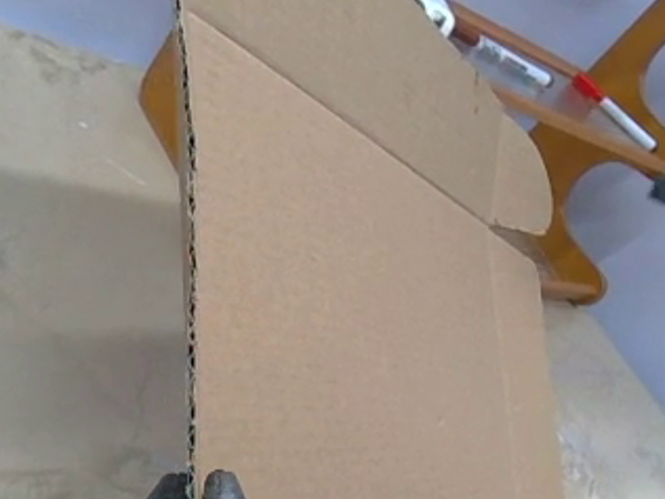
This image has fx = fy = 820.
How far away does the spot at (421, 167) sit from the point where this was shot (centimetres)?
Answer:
approximately 33.3 centimetres
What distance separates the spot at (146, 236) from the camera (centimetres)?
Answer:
approximately 49.3 centimetres
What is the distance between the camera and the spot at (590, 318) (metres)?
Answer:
approximately 0.891 metres
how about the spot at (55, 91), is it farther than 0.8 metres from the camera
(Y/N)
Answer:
N
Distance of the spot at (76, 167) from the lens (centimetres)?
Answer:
approximately 49.9 centimetres
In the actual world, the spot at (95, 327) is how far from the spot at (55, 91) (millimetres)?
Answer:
approximately 210 millimetres
